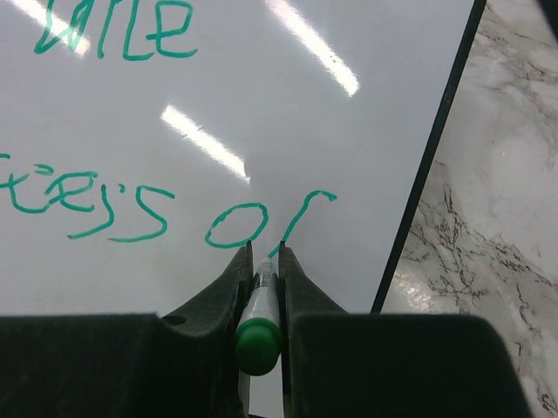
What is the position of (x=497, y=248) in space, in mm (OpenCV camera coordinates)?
(147, 26, 231)

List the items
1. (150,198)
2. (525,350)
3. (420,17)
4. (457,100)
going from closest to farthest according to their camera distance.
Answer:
(420,17) < (150,198) < (525,350) < (457,100)

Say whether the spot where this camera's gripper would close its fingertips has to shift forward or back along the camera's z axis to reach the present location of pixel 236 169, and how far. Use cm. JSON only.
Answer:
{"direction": "forward", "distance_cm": 4.1}

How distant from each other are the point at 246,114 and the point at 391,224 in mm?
102

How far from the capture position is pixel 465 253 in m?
0.234

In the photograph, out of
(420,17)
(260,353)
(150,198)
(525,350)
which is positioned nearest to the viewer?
(260,353)

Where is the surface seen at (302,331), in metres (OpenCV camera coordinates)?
(0.002, 0.014, 0.040)

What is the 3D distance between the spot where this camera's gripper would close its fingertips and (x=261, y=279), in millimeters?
27

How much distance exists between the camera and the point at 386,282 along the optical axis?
20.4cm

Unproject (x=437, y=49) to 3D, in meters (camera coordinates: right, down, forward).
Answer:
(0.080, -0.083, 0.173)

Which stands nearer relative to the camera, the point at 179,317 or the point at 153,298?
the point at 179,317

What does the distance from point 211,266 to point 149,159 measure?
71 millimetres

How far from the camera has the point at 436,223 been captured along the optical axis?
0.240 metres

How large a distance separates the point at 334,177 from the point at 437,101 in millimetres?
67

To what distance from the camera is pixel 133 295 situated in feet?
0.680

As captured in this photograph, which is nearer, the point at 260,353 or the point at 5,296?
the point at 260,353

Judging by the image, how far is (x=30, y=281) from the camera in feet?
0.681

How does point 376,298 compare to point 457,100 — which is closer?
point 376,298

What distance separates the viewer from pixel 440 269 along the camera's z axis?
235 millimetres

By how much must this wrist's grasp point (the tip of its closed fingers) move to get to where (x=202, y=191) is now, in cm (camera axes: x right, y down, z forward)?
(-3.8, -3.1, 4.4)

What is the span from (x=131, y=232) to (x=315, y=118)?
0.406ft

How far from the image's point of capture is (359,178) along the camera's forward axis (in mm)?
189

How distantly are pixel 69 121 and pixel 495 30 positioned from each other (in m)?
0.295

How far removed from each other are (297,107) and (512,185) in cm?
16.4

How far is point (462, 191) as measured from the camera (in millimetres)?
240

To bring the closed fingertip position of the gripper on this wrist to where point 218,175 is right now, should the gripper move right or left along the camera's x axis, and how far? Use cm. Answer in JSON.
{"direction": "left", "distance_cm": 2.9}

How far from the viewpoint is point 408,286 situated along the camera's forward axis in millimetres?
238
